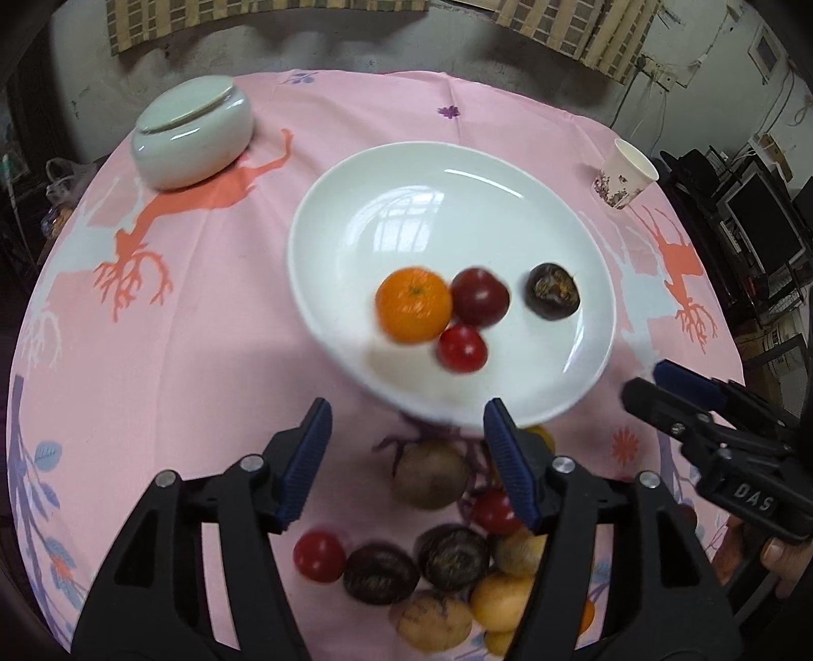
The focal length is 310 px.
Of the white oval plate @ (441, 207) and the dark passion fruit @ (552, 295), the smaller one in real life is the dark passion fruit.
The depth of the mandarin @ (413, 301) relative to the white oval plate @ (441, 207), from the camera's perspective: closer.
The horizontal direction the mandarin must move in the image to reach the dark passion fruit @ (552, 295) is right.
